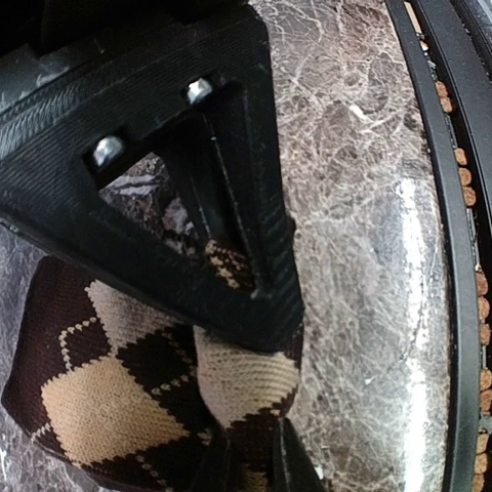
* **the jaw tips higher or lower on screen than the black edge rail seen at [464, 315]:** lower
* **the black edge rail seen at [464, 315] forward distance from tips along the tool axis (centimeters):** 2.0
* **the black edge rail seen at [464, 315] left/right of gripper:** right
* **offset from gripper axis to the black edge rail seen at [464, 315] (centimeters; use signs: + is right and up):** 6.9, 2.3
